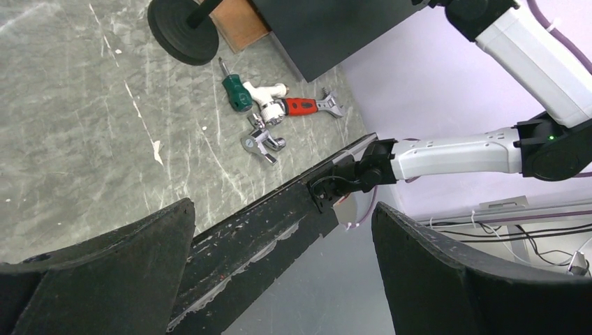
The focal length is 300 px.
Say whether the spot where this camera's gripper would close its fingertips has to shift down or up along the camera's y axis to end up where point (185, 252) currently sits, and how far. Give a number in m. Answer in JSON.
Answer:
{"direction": "down", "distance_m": 0.020}

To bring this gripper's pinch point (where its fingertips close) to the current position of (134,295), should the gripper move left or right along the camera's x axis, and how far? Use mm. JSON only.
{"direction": "left", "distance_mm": 44}

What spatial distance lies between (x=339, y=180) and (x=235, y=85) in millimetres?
285

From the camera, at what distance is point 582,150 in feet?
1.29

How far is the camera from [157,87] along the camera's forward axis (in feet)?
1.32

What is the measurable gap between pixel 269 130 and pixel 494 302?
0.48 metres

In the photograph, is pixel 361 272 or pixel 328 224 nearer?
pixel 328 224

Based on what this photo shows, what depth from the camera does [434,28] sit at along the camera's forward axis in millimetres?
717

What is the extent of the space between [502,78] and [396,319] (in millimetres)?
761

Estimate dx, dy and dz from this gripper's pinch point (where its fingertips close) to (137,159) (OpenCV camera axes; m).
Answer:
(-0.185, -0.030, 0.215)

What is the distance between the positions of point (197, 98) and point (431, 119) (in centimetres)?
60.9

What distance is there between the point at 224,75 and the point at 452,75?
0.56 metres

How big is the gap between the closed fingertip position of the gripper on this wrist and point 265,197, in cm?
38.2

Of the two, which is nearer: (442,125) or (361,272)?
(361,272)

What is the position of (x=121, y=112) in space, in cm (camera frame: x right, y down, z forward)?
(-21.1, -7.0, 36.2)

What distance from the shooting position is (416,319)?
0.09 meters

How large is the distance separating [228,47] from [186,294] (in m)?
0.40

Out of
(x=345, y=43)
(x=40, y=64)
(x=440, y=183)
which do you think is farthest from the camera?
(x=440, y=183)

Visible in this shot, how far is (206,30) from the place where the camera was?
470 mm

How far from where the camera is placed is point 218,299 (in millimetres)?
396

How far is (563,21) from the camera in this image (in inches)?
23.43

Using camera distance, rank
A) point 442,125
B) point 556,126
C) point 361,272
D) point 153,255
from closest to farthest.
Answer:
point 153,255, point 556,126, point 361,272, point 442,125

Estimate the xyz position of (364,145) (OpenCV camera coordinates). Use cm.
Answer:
(18.6, -6.5, 81.4)

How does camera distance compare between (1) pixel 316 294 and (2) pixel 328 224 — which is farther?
(2) pixel 328 224

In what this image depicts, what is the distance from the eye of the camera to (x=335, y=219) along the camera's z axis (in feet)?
2.08

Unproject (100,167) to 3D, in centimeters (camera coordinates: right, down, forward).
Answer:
(-21.6, -0.2, 33.1)

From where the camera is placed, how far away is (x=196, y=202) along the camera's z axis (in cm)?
40.9
